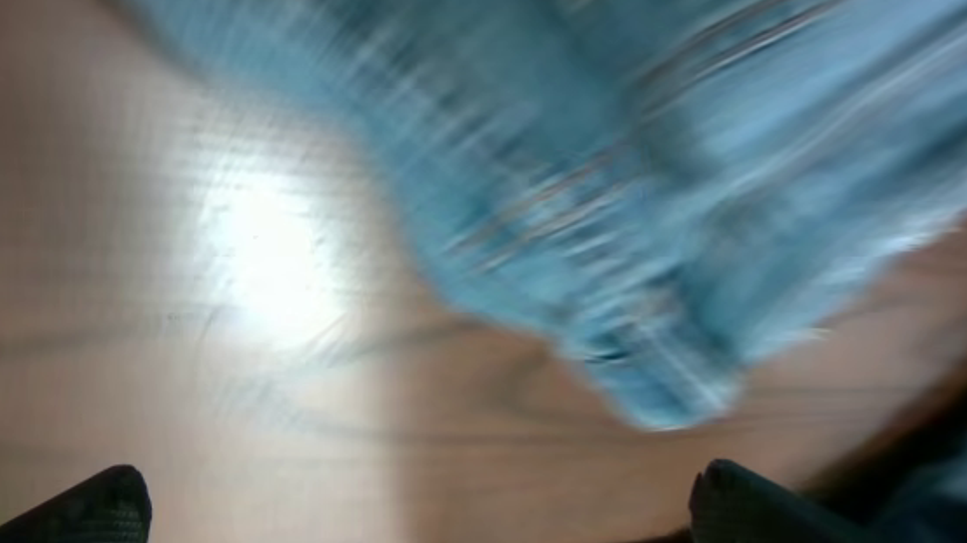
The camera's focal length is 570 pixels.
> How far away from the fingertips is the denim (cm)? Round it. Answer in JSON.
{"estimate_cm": 13}
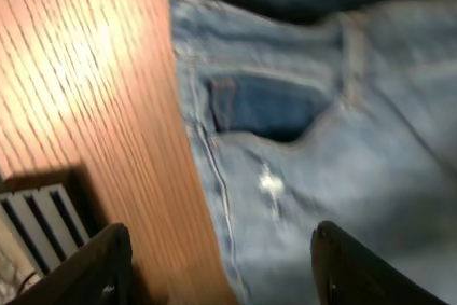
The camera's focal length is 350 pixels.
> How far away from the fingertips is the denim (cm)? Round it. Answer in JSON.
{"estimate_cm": 17}
